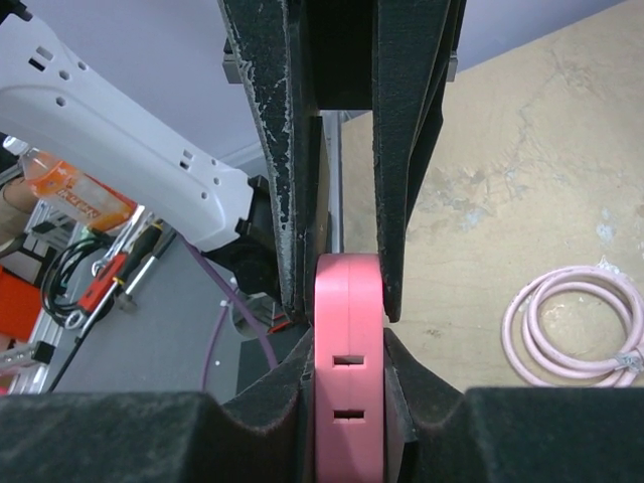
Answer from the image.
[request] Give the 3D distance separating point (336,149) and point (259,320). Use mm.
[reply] 254 millimeters
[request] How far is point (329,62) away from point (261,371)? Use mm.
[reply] 390 millimeters
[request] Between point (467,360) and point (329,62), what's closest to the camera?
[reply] point (329,62)
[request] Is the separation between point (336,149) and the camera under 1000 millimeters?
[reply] yep
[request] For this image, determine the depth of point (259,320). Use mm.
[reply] 501 millimeters
